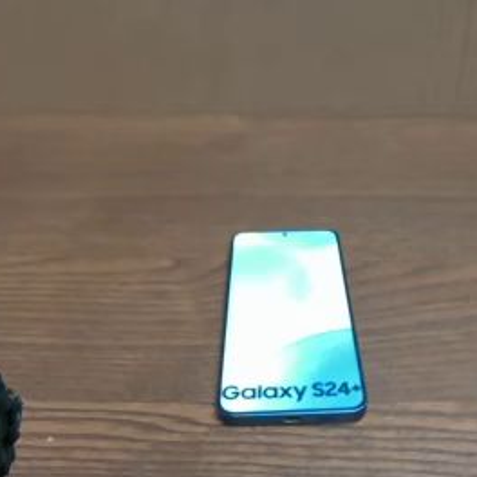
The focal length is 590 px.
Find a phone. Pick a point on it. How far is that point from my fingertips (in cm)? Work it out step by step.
Where the fingertips would meet: at (291, 403), depth ≈ 9.5 cm
Phone: at (289, 364), depth ≈ 30.9 cm
Forward = object depth − fingertip depth = 30.9 − 9.5 = 21.4 cm
Right of the fingertips ≈ -0.3 cm
Down from the fingertips ≈ 5.5 cm
Distance = √(forward² + right² + down²) = √(21.4² + (-0.3)² + 5.5²) = 22.1 cm
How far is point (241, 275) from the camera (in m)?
0.374
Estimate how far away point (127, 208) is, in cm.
45.6
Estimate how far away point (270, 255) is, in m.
0.389
